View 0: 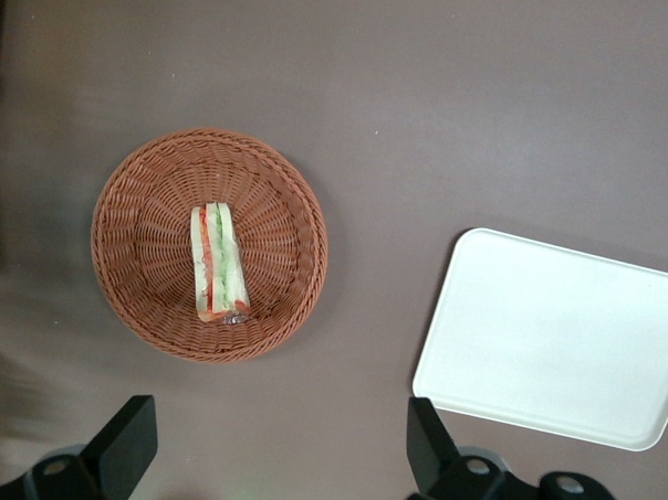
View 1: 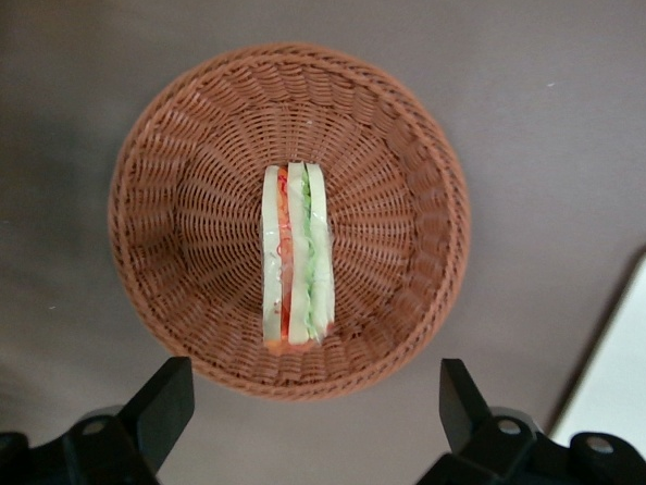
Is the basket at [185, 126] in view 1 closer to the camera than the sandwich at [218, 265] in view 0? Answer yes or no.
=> yes
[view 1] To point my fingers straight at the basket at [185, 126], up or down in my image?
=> up
